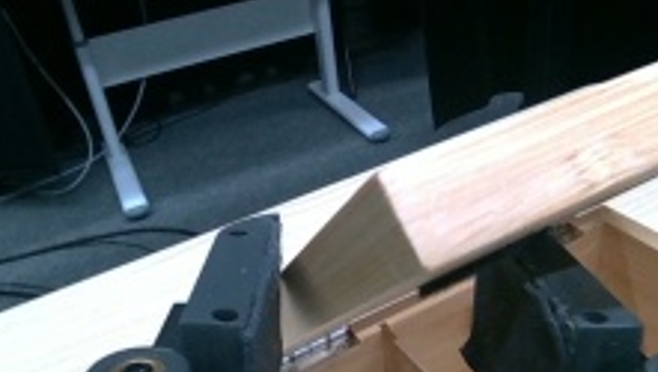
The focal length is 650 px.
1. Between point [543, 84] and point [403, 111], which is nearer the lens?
Point [543, 84]
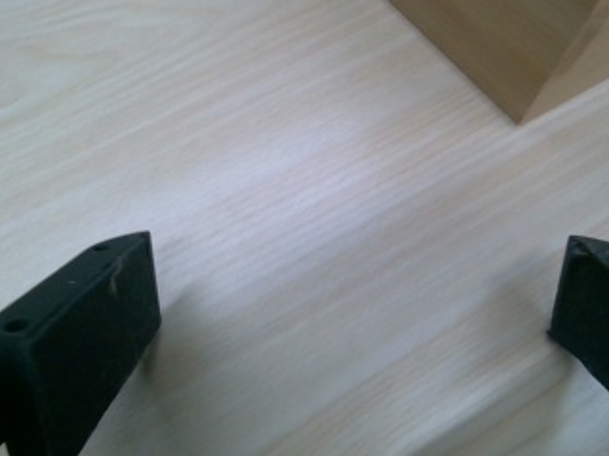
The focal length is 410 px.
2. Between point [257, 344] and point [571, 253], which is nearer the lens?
Point [571, 253]
